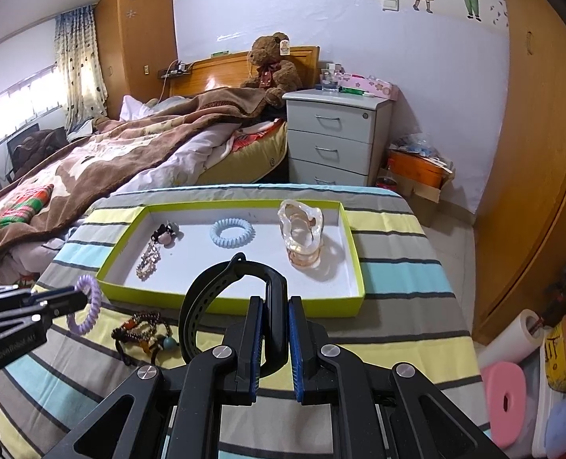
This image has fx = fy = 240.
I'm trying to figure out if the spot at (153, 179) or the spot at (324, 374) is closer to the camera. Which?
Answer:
spot at (324, 374)
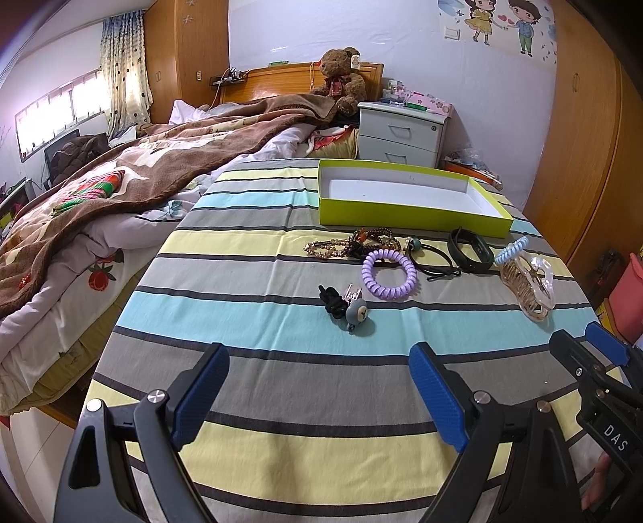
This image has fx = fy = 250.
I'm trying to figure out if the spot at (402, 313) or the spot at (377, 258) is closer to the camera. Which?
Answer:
spot at (402, 313)
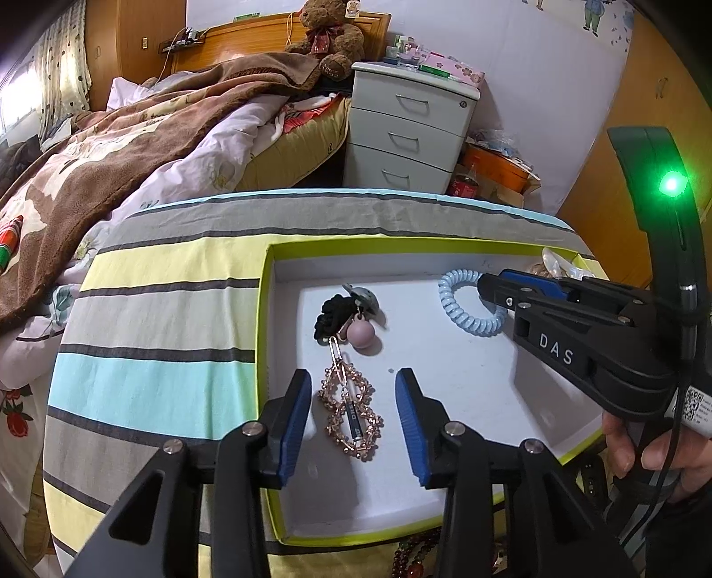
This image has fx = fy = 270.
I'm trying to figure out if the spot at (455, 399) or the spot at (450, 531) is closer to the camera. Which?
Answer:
spot at (450, 531)
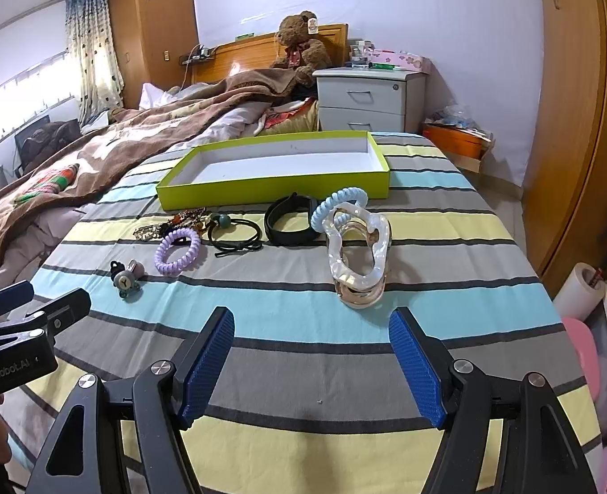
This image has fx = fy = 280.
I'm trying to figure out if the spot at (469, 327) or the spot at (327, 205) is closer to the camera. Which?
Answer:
spot at (469, 327)
